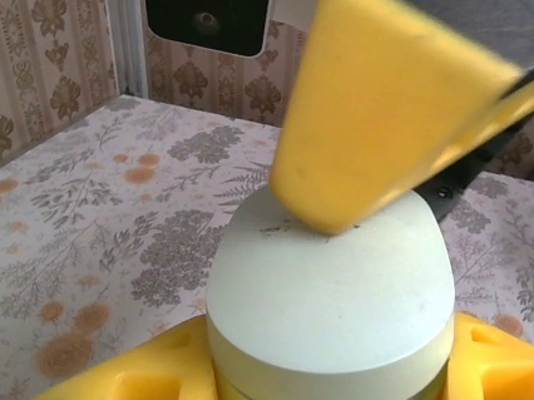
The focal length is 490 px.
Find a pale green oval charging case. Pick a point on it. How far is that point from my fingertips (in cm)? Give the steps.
Where the fingertips would meet: at (328, 343), depth ≈ 9.4 cm
Pale green oval charging case: at (334, 302), depth ≈ 7.1 cm
Forward = object depth - fingertip depth = 7.1 - 9.4 = -2.3 cm
Right of the fingertips ≈ 0.0 cm
Down from the fingertips ≈ -1.4 cm
Straight-line distance = √(forward² + right² + down²) = √((-2.3)² + 0.0² + (-1.4)²) = 2.7 cm
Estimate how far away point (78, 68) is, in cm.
79.4
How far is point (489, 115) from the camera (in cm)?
7.4
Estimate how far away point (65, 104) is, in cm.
78.3
